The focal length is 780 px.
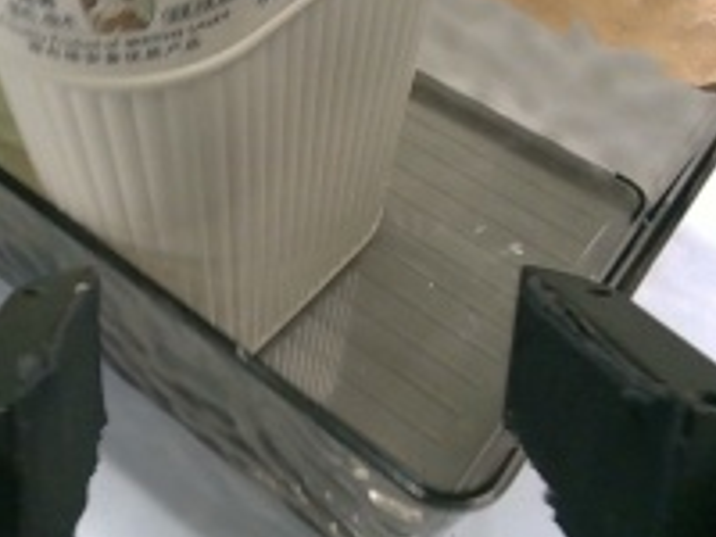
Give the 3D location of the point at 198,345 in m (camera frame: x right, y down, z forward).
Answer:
(-0.030, 0.014, 0.142)

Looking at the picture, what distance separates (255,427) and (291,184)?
5.1cm

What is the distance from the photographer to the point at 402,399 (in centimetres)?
21.6

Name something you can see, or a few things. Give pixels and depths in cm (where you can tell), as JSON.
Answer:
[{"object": "cream bottle", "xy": [234, 155], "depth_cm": 13.7}, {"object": "tray", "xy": [377, 524]}]

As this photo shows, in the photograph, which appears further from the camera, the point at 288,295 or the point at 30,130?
the point at 288,295

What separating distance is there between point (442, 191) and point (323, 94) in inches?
4.26

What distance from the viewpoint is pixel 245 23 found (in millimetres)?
115

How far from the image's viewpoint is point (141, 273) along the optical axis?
143 millimetres

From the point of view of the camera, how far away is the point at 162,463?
0.198 metres

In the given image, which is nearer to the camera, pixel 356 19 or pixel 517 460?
pixel 517 460

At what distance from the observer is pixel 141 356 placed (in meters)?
0.179

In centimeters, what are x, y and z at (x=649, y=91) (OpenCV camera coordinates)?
(8.1, -5.0, 23.6)

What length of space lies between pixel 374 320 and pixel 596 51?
0.329ft

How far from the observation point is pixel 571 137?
262mm

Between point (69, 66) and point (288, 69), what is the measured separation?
3.9cm

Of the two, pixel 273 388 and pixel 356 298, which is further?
pixel 356 298

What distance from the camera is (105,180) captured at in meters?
0.131

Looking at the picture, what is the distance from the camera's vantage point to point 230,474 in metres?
0.199
